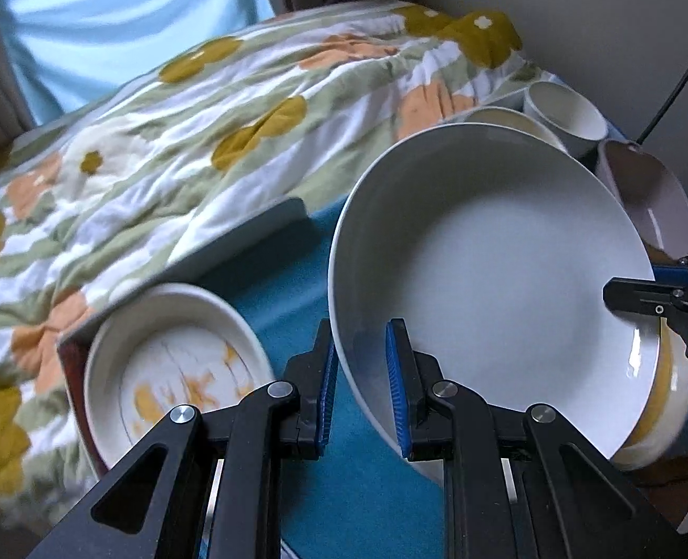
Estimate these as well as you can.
Is the point at <614, 293> more remote from the camera than the point at <395, 475>? Answer: nope
Which of the point at <417, 277> or the point at <184, 118> is the shorter distance from the camera? Answer: It's the point at <417, 277>.
For the point at <180, 103> and the point at <124, 49>, which is farther from the camera? Answer: The point at <124, 49> is farther.
How far off is the point at <284, 277> from whoever took this picture? Answer: 26.7 cm from the camera.
Measure the point at <395, 475> to the point at <417, 277>, straight line. Answer: approx 15.8 cm
